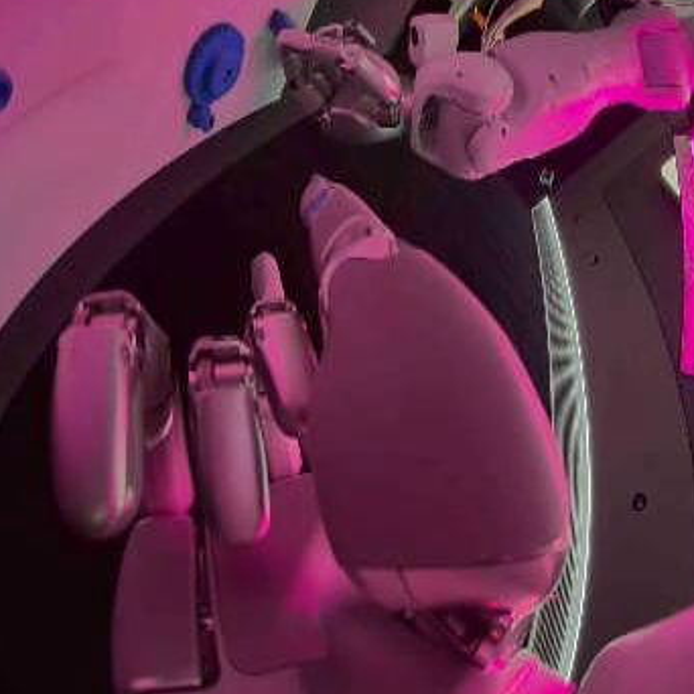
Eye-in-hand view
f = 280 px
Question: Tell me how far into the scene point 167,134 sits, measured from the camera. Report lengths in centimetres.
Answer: 17.6 cm.

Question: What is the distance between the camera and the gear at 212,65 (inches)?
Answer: 5.9 in.

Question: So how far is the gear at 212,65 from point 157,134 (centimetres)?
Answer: 6.5 cm.

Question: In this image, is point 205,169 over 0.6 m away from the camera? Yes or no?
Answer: No.

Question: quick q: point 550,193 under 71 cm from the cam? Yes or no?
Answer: No.

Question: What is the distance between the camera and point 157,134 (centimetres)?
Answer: 16.4 cm.

